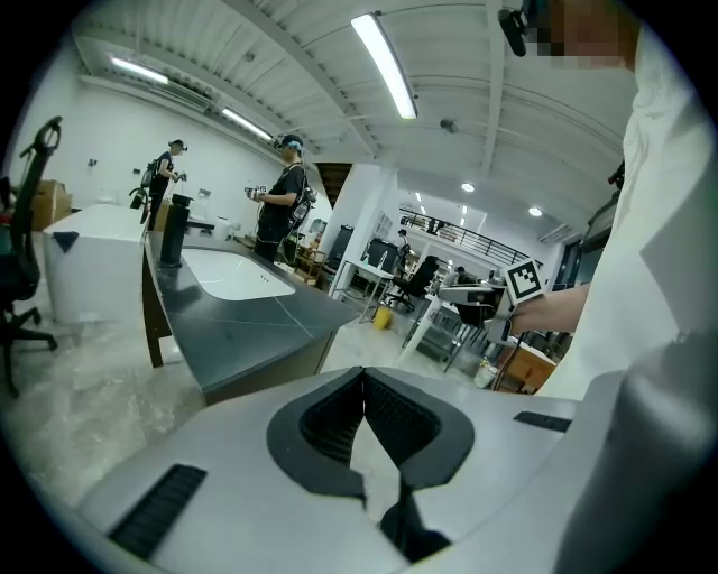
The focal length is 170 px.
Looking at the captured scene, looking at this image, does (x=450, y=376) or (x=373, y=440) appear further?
(x=450, y=376)

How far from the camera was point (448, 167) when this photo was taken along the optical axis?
2225mm

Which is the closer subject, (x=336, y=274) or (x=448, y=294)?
(x=448, y=294)

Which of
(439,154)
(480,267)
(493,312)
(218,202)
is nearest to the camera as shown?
(493,312)

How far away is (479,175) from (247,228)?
545.8 centimetres

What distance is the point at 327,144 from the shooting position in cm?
302.3

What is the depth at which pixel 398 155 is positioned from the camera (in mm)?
2532

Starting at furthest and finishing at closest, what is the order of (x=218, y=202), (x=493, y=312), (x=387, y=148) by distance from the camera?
(x=218, y=202) → (x=387, y=148) → (x=493, y=312)

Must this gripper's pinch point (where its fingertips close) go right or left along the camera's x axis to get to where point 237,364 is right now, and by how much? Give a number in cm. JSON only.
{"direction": "left", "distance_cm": 17.5}

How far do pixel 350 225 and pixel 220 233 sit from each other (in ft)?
10.470

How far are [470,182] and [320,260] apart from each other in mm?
2881

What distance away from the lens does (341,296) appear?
286.6 centimetres

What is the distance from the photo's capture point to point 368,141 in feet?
7.722

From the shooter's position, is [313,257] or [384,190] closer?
[384,190]

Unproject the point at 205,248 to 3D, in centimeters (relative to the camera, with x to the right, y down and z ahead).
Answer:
(-64.2, -15.5, 55.5)

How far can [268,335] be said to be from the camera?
0.278 meters

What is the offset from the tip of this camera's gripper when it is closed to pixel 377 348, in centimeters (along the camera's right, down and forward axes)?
(19.2, 68.3, 181.0)

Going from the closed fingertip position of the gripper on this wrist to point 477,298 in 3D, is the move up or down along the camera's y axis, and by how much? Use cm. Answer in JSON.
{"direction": "up", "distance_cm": 2.9}

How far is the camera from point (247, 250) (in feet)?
2.521

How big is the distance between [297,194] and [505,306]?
1.558 meters

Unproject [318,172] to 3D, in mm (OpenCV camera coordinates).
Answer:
(-1176, -3161, 4138)

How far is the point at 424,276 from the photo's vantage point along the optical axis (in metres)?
2.952

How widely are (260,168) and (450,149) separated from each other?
4.512 m

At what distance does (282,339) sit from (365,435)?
1065 mm

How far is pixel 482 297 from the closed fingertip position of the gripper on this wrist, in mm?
273

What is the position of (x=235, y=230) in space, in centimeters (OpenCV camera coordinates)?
(-328.6, -145.2, 375.4)

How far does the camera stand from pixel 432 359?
2150 mm
